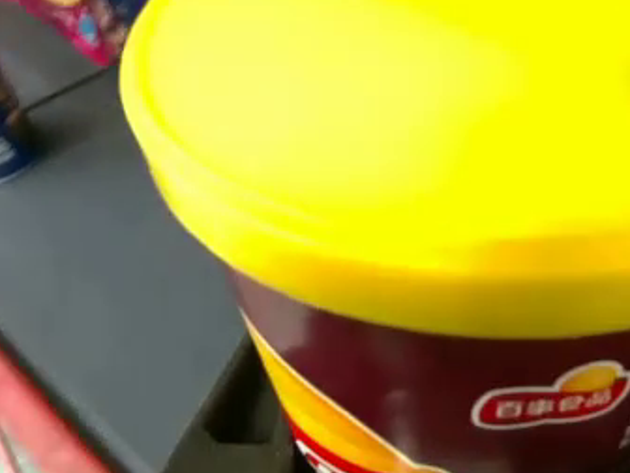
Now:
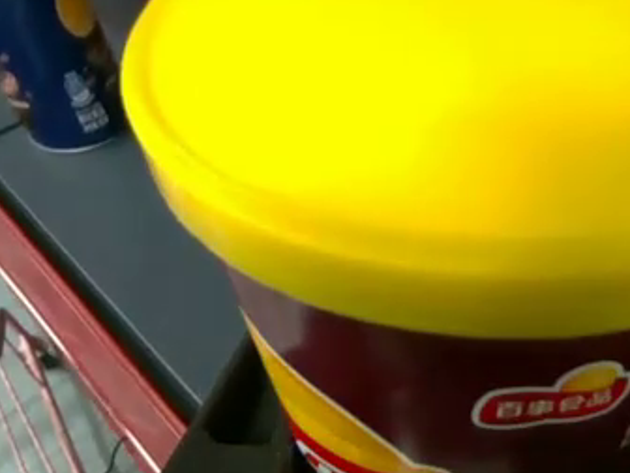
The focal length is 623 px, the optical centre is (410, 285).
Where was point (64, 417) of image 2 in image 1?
[10, 444]
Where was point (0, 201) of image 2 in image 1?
out of view
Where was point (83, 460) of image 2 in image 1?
out of view
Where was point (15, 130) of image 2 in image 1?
out of view
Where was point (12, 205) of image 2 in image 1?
out of view
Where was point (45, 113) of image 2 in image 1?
out of view
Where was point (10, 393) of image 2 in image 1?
out of view
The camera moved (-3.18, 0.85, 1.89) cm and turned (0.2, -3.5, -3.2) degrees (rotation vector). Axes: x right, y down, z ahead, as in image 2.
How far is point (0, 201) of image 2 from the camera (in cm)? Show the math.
In image 1: out of view, so can't triangulate
Depth ≈ 36.1 cm
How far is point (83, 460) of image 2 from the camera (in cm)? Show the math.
In image 1: out of view, so can't triangulate
Depth ≈ 118.7 cm
